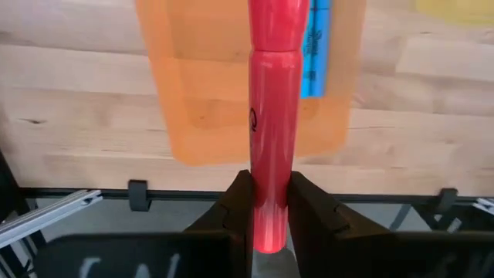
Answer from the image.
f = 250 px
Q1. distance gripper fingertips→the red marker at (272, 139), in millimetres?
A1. It measures 32 millimetres.

